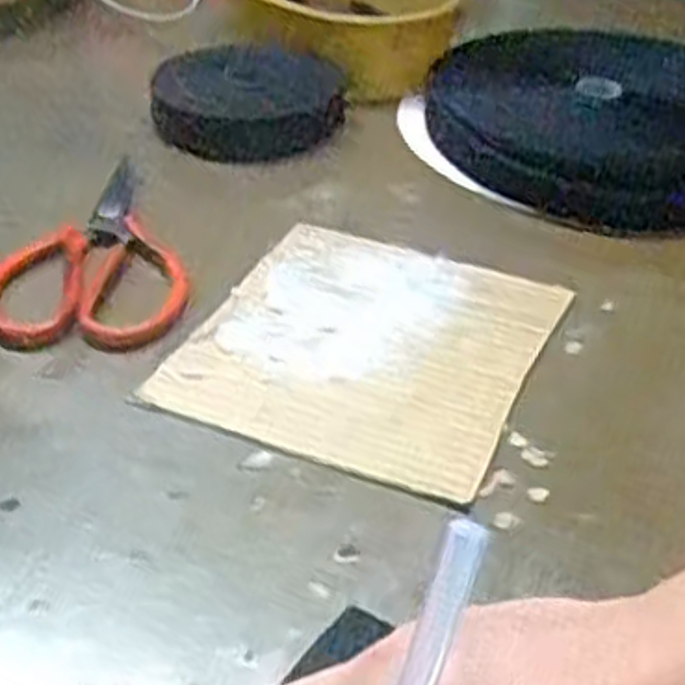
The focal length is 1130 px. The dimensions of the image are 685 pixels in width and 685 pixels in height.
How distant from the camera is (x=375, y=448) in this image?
0.482 meters

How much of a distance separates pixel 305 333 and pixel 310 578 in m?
0.147

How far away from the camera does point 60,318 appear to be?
21.17 inches

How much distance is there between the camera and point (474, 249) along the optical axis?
0.633 meters

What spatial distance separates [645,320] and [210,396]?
0.227m

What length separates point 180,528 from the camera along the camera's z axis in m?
0.444

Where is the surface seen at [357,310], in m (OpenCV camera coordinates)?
(0.007, -0.015, 0.558)

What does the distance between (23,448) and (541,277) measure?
0.280 m

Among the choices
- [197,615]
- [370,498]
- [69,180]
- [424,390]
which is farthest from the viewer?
[69,180]

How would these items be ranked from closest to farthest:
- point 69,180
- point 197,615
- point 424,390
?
point 197,615 → point 424,390 → point 69,180

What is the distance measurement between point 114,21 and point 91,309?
33.7cm

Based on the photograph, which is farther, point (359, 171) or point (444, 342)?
point (359, 171)

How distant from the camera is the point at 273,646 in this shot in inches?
15.69

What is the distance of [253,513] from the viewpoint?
455 millimetres

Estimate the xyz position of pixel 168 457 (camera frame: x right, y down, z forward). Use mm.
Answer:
(-73, 48, 477)

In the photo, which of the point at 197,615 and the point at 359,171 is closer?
the point at 197,615

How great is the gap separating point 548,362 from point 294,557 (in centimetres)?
17.1

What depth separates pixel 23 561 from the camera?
1.390ft

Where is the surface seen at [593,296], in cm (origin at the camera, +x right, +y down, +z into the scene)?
(12.8, -2.4, 58.0)

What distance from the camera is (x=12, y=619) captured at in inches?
15.85

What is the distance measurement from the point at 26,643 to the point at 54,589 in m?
0.025

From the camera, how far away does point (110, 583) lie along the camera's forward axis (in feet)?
1.369
